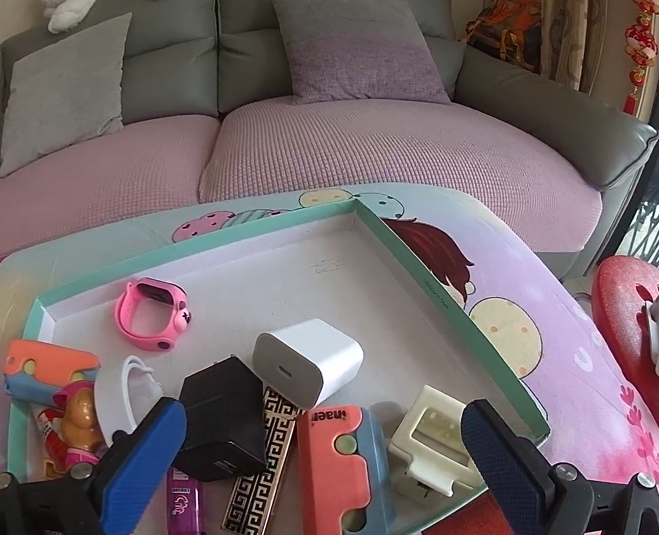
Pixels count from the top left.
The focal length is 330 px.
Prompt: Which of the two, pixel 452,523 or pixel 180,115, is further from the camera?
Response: pixel 180,115

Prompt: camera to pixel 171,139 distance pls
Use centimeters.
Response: 56.7

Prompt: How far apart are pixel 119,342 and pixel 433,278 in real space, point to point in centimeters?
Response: 22.1

